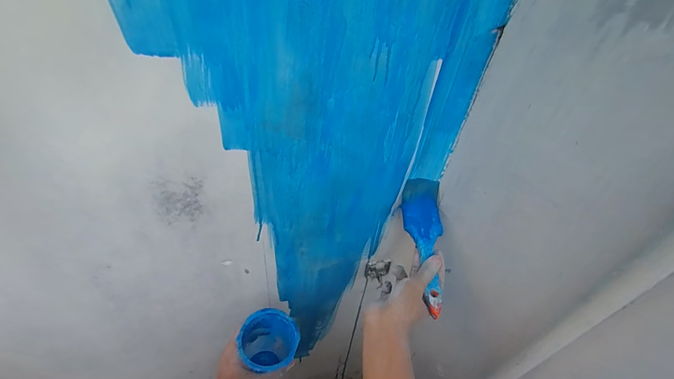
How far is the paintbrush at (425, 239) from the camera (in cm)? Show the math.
Opposite edges: (421, 178), (433, 318)
Real span across the view ≈ 20.6 cm
Span in pixels = √((433 - 421)² + (318 - 178)²) = 141 px
Focal length ≈ 300 px
Distance = focal length × real span / span in pixels = 300 × 20.6 / 141 = 43.8 cm
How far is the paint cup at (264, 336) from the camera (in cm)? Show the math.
Opposite edges: (267, 307), (267, 373)
Real span across the view ≈ 11.0 cm
Span in pixels = 373 - 307 = 66 px
Distance = focal length × real span / span in pixels = 300 × 11.0 / 66 = 50.0 cm
